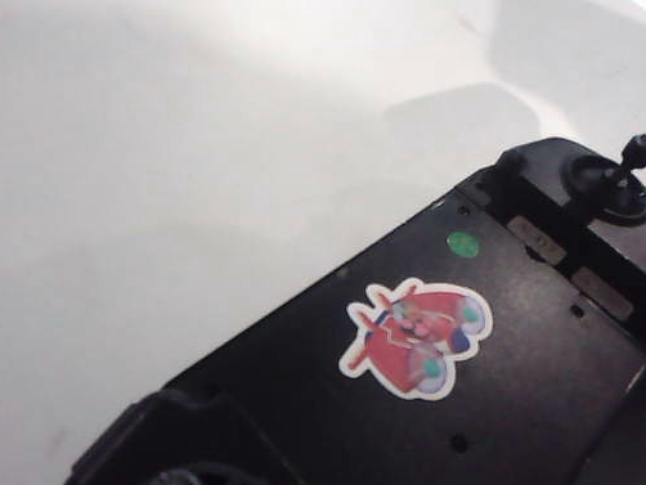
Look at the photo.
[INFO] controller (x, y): (x=445, y=384)
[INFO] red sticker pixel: (x=418, y=336)
